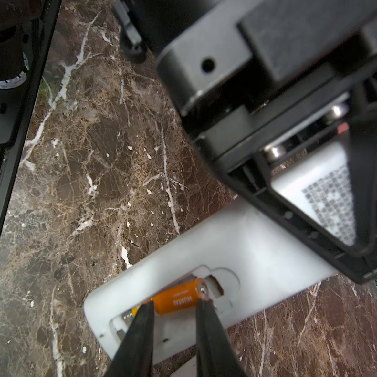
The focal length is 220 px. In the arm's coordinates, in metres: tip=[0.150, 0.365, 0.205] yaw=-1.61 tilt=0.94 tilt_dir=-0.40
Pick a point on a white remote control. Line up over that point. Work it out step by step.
White remote control: pixel (236, 244)
Spot straight below the gripper: (162, 312)
Gap right in the image ≈ 0.024 m
Gap up in the image ≈ 0.026 m
Image right, in the arm's axes = (cos(yaw), sin(yaw)) = (cos(-1.61), sin(-1.61)) = (-0.039, -0.999)
Image up, in the arm's axes = (-sin(yaw), cos(yaw)) = (0.999, -0.039)
Move = gap right · image right + gap up · image up = 0.024 · (-0.039, -0.999) + 0.026 · (0.999, -0.039) = (0.025, -0.025) m
New position = tip + move = (0.150, 0.365) + (0.025, -0.025) = (0.175, 0.340) m
Distance to move = √(0.025² + (-0.025)²) = 0.035 m
Lined up already (within 0.02 m)? 0.035 ≥ 0.02, so no
